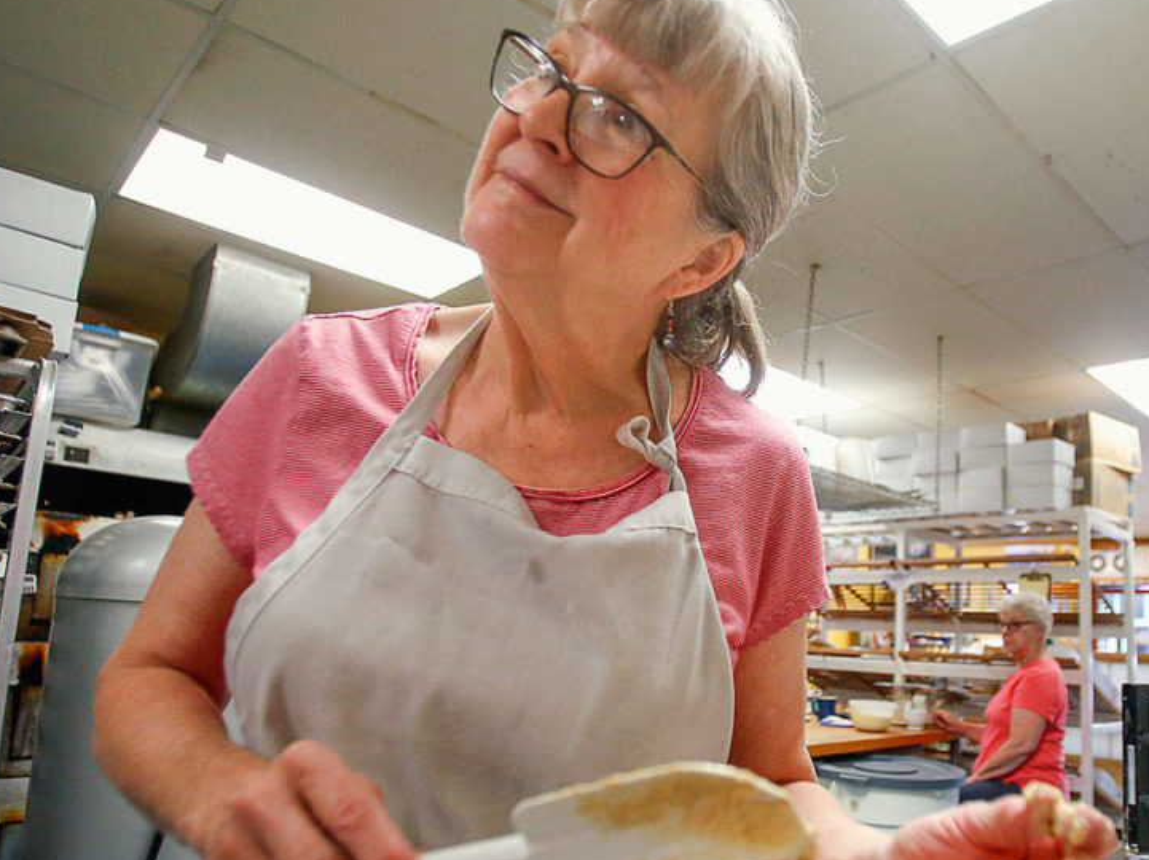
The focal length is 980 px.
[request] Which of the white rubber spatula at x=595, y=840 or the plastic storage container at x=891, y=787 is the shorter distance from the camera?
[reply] Should be the white rubber spatula.
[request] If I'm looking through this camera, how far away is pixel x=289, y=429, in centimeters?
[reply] It's about 66.1 centimeters away.
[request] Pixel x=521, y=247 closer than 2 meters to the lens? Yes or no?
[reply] Yes.
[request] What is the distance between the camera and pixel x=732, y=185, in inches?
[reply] Estimated at 28.0 inches.
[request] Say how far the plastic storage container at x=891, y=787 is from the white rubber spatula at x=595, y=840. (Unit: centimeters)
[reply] 210.6 centimeters or so.
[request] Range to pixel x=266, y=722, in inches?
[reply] 23.6 inches.
